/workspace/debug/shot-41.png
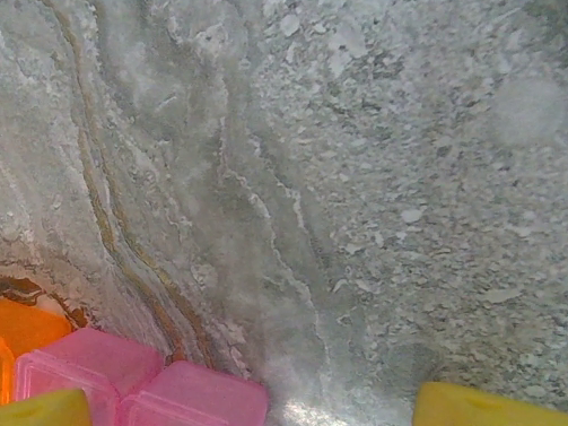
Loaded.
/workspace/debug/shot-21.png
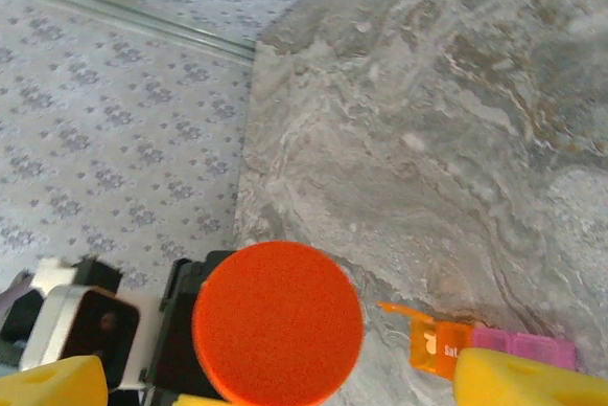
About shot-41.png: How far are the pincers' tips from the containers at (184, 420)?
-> 1.5 cm
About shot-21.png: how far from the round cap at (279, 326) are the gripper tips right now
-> 2.3 cm
